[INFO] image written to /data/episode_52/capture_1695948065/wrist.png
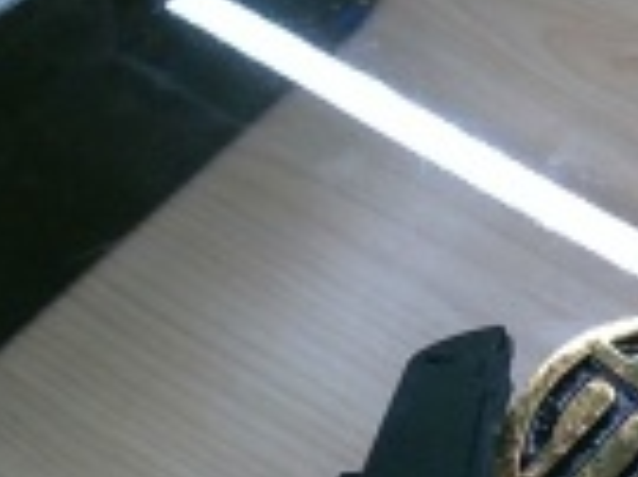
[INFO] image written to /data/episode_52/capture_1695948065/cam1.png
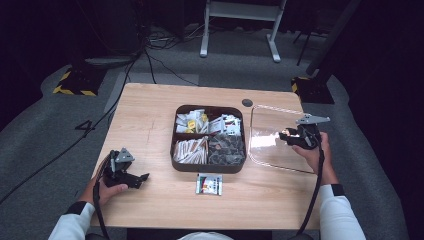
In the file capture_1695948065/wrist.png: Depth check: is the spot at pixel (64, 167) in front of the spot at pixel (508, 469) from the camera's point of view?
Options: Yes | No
No
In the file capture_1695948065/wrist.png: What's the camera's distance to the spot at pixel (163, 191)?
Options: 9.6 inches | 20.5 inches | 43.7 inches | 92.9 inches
9.6 inches
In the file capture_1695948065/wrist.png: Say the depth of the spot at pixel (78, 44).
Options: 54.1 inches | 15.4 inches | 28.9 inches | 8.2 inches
8.2 inches
